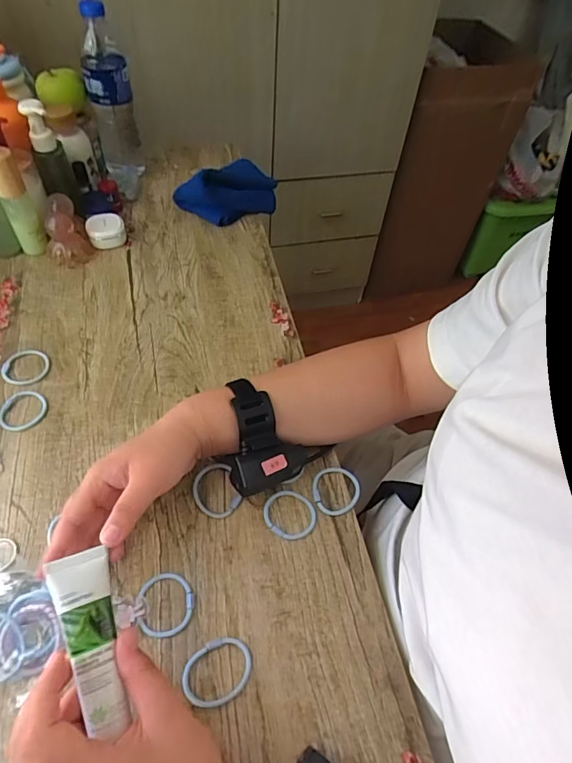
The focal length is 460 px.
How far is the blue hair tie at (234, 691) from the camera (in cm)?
35.2
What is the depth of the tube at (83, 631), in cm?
29.0
